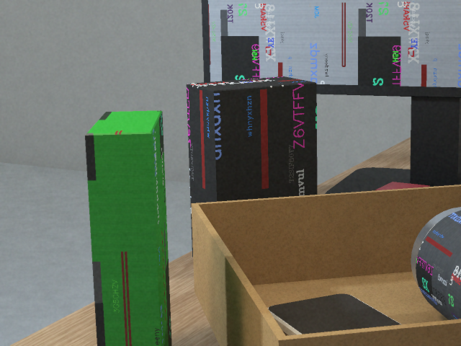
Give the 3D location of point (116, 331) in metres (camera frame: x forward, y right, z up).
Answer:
(0.551, -0.066, -0.092)

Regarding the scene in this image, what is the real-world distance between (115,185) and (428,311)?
298mm

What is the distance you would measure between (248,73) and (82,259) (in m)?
2.097

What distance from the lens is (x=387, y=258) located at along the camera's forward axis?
0.803m

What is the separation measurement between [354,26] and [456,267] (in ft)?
1.695

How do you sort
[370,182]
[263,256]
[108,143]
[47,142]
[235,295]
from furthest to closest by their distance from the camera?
[47,142] > [370,182] > [263,256] > [235,295] > [108,143]

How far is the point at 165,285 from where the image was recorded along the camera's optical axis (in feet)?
1.965

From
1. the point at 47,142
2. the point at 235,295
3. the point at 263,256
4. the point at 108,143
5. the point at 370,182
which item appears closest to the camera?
the point at 108,143

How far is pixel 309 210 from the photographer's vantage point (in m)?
0.782

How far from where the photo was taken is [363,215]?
79.1 cm

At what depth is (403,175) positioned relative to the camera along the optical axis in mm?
1151

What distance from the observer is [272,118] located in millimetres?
815

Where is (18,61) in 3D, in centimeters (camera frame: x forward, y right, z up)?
(464.2, -103.9, 54.5)

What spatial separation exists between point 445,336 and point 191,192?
1.309 feet

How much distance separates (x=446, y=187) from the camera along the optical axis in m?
0.801

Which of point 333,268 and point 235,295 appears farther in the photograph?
point 333,268

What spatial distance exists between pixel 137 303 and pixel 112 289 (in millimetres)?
16

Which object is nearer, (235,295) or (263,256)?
(235,295)

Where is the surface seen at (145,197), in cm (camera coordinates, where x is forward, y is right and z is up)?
(53.4, -4.8, -1.4)

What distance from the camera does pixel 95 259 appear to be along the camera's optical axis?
0.542 metres

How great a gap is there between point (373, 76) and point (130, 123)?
583mm

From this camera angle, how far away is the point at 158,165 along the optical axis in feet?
1.875

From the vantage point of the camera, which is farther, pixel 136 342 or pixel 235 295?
pixel 235 295
